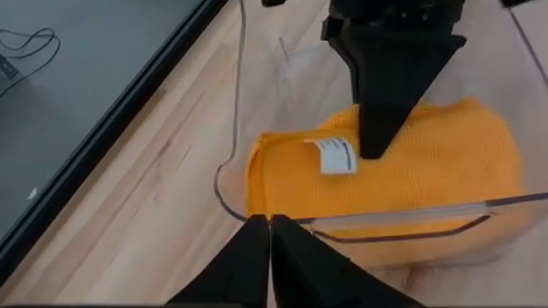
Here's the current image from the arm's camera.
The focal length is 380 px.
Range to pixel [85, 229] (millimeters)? approximately 332 millimeters
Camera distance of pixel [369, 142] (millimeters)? approximately 232 millimeters
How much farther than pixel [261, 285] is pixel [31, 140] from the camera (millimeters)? approximately 1744 millimeters
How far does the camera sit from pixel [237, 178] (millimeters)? approximately 321 millimeters
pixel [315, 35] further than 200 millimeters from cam yes
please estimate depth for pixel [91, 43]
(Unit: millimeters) approximately 2167 millimeters
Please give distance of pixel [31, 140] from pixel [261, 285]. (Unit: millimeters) approximately 2138 millimeters
